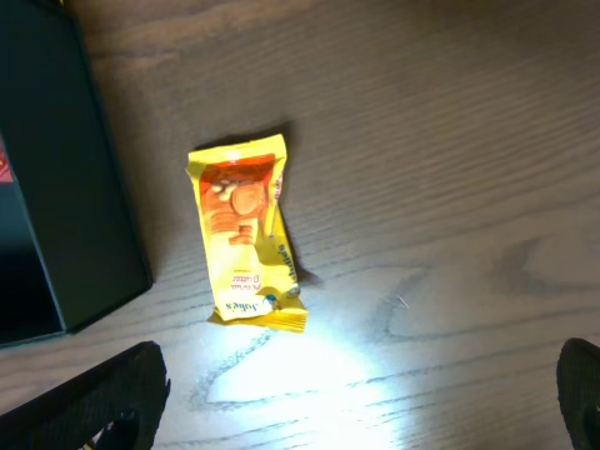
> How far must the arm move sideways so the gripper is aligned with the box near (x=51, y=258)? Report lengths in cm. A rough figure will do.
left: 15 centimeters
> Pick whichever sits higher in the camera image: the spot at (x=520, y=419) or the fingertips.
the fingertips
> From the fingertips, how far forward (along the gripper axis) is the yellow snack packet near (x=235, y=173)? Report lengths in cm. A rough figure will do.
16 centimeters
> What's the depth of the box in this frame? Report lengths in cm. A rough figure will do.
19 centimeters
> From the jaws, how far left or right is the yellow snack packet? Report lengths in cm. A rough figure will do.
left: 7 centimeters
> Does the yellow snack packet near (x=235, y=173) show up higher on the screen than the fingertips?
yes
